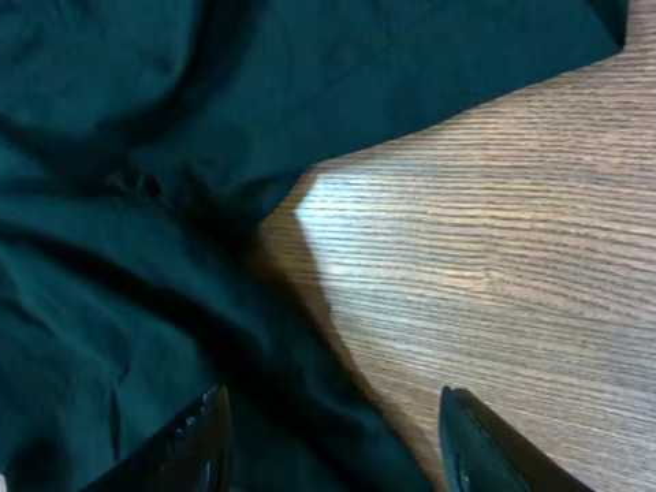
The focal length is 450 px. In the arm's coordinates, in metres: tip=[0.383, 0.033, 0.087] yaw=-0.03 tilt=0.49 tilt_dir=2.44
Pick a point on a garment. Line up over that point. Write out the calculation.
Garment: at (126, 120)
Spot straight below the gripper: (437, 299)
Offset right in the picture ~ -0.162 m
Offset up in the picture ~ 0.080 m
Picture right, in the arm's axes = (cos(yaw), sin(yaw)) = (cos(-0.03), sin(-0.03)) = (1.000, -0.030)
Picture up, in the arm's axes = (-sin(yaw), cos(yaw)) = (0.030, 1.000)
Move = offset right * picture right + offset up * picture up = -0.162 * (1.000, -0.030) + 0.080 * (0.030, 1.000) = (-0.160, 0.085) m
New position = tip + move = (0.383, 0.033) + (-0.160, 0.085) = (0.223, 0.118) m
Length of the move = sqrt((-0.160)**2 + 0.085**2) = 0.181 m
Lined up to begin with (within 0.02 m)? 0.181 >= 0.02, so no
